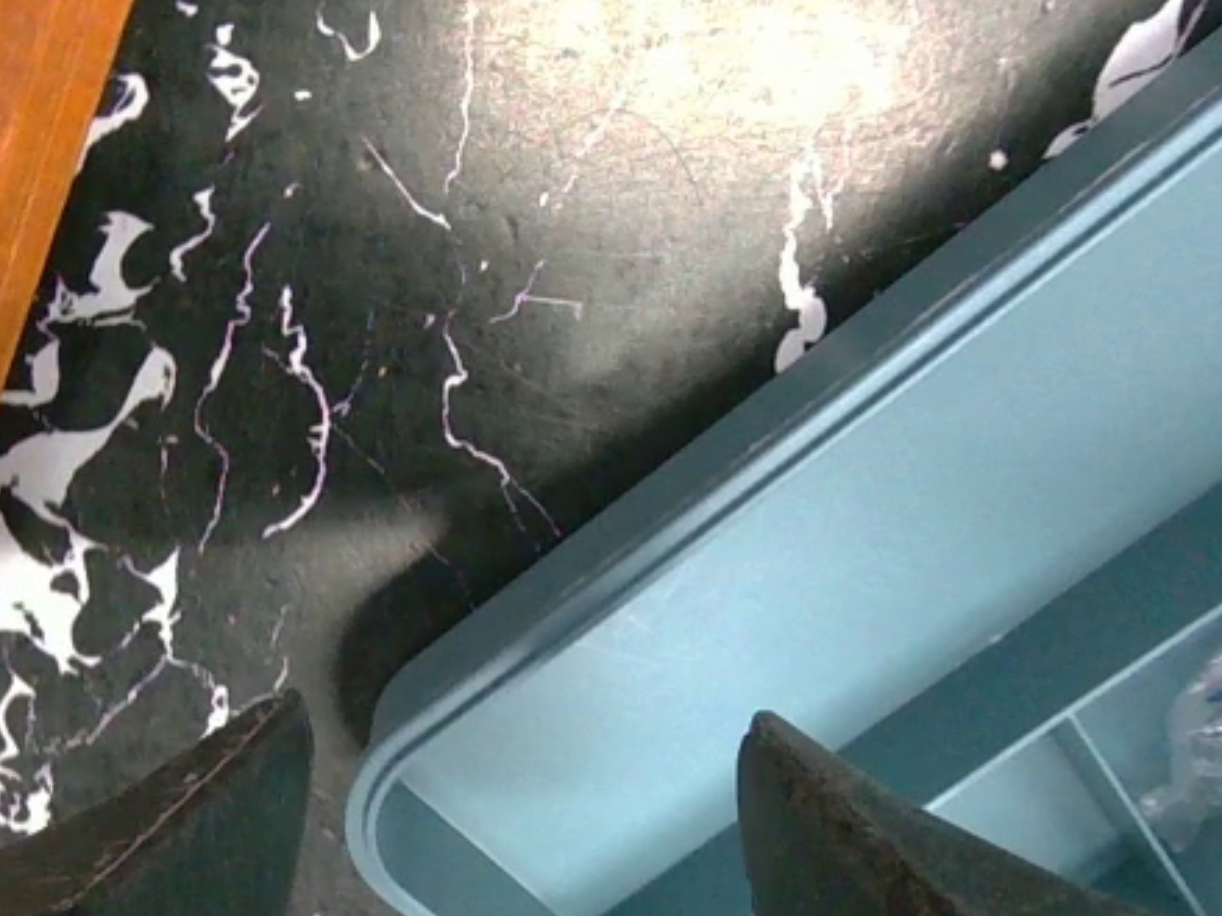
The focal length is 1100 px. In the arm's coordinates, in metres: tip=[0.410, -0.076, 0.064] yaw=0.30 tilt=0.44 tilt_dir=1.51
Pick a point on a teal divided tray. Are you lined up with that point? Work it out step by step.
Teal divided tray: pixel (961, 547)
Spot straight below the gripper: (502, 669)
Error right in the picture ≈ 0.087 m
Error up in the picture ≈ 0.003 m
Picture right, in the arm's axes = (cos(yaw), sin(yaw)) = (cos(0.30), sin(0.30)) = (0.955, 0.296)
Picture up, in the arm's axes = (-sin(yaw), cos(yaw)) = (-0.296, 0.955)
Move = error right · picture right + error up · picture up = 0.087 · (0.955, 0.296) + 0.003 · (-0.296, 0.955) = (0.082, 0.029) m
New position = tip + move = (0.410, -0.076) + (0.082, 0.029) = (0.492, -0.047) m
Distance to move = √(0.082² + 0.029²) = 0.087 m
Lined up (within 0.02 m)? 0.087 ≥ 0.02, so no
